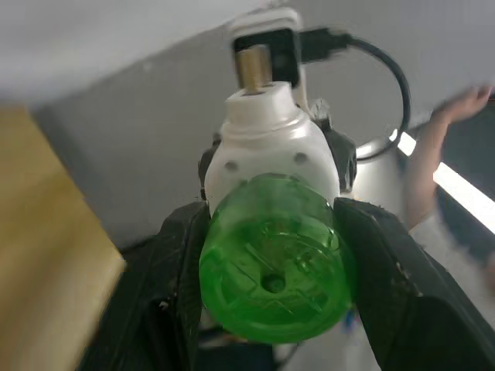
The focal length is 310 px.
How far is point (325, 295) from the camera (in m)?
0.075
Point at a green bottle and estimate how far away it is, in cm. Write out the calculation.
Location: (277, 285)
Edge pixels: (276, 175), (276, 342)
Apparent size = 342 - 175 = 167 px
Real size: about 4.5 cm
Distance = focal length * real size / apparent size = 310 * 4.5 / 167 = 8.4 cm
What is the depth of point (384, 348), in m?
0.067
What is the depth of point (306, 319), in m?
0.077
